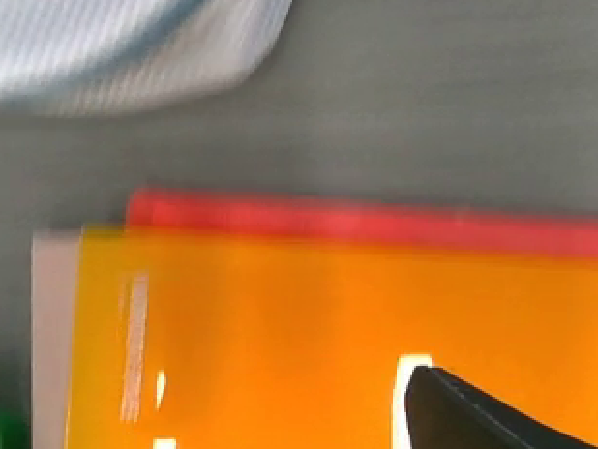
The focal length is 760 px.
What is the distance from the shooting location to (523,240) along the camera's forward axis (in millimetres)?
302

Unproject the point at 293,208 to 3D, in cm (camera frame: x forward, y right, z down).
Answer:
(31.4, -0.3, -0.6)

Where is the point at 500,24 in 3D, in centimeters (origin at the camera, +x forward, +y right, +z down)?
(32.7, 8.0, -8.0)

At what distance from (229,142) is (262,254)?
64mm

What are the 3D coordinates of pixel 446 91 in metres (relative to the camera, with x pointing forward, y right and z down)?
(0.327, 0.059, -0.054)

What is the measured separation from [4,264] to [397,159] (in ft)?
0.60

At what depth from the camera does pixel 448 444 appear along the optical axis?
0.13 metres

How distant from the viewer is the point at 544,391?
28.8 centimetres

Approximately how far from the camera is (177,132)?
338 millimetres

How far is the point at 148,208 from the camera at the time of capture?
0.32m

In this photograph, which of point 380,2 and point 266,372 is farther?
point 380,2

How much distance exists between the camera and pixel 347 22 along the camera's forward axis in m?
0.34

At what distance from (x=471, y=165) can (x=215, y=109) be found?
0.11 meters

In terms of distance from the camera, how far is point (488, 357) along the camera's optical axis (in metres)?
0.29

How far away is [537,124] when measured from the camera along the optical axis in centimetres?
32.2

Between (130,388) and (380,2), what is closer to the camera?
(130,388)

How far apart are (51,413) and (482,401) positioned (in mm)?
231

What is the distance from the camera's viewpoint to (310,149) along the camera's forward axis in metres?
0.33

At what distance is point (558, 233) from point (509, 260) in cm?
2.3

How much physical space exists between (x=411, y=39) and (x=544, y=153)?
7.1 cm

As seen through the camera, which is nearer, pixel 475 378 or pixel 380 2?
pixel 475 378
